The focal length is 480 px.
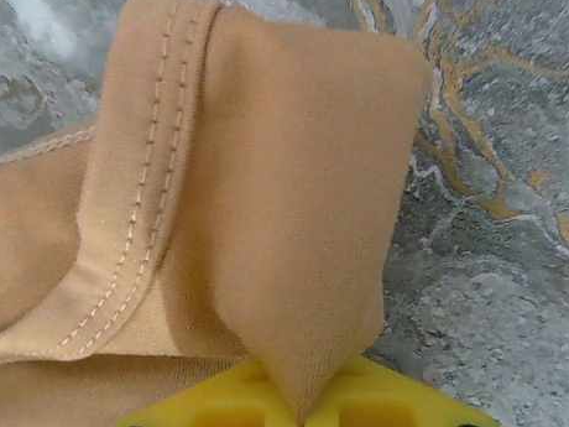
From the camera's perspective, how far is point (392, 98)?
0.069 meters

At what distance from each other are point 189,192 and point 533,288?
7.9 cm

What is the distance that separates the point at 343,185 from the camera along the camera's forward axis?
6.9 cm

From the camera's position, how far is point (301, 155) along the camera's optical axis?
69 millimetres

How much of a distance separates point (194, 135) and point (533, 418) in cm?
9.7

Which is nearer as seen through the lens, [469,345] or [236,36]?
[236,36]

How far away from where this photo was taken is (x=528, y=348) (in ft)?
0.354

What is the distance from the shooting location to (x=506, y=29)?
0.106 m

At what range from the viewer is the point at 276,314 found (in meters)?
0.071

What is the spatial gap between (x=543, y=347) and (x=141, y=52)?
0.102 m

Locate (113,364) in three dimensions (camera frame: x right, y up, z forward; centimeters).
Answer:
(-3.8, -3.3, 11.0)

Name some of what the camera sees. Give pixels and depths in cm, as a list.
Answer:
- t-shirt (295, 203): 7.0 cm

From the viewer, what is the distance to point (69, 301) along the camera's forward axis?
90mm

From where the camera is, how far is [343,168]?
69mm

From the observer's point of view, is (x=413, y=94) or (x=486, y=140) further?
(x=486, y=140)

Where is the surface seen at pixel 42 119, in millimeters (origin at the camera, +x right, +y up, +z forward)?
(-73, 29, 146)

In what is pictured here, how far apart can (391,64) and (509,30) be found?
0.054m
